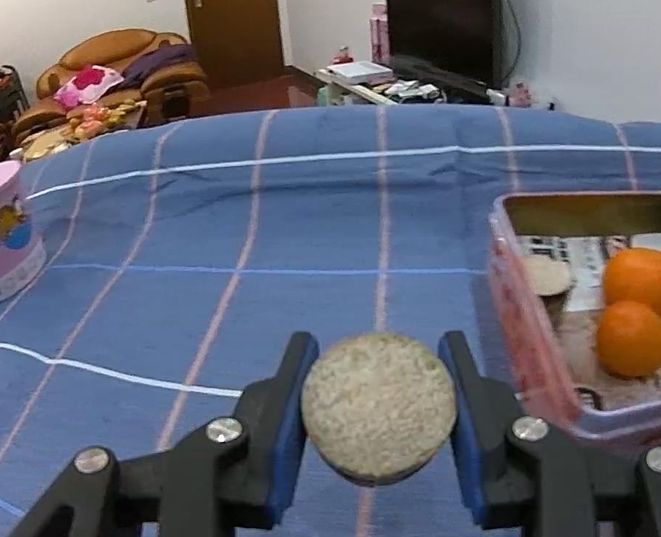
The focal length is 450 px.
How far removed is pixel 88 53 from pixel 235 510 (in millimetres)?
4049

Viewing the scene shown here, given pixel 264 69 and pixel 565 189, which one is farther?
pixel 264 69

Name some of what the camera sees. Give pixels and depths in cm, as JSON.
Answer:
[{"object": "blue cloth", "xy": [244, 246], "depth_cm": 29.6}, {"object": "round pale sesame-coated cake", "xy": [380, 404], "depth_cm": 9.0}, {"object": "pink tin box", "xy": [542, 382], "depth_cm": 14.7}]

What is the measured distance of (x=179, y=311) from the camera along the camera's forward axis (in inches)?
9.99

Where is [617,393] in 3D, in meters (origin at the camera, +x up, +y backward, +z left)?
(-0.060, -0.168, -0.127)

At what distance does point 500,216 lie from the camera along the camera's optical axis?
214 mm

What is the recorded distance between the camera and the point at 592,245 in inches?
9.61

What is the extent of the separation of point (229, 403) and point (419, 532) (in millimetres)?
103

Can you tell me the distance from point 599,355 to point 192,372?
19.4 cm

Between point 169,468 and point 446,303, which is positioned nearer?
point 169,468

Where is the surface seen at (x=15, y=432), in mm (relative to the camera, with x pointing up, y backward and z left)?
(-89, -182, 168)

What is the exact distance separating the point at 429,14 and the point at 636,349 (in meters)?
1.773

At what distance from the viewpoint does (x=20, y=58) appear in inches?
120.38

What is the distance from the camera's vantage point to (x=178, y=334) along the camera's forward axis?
0.780 ft

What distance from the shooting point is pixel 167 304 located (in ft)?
0.848

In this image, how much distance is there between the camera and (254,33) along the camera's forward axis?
387.6 cm

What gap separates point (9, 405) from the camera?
0.195 metres

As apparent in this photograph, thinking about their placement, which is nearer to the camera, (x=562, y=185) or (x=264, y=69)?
(x=562, y=185)
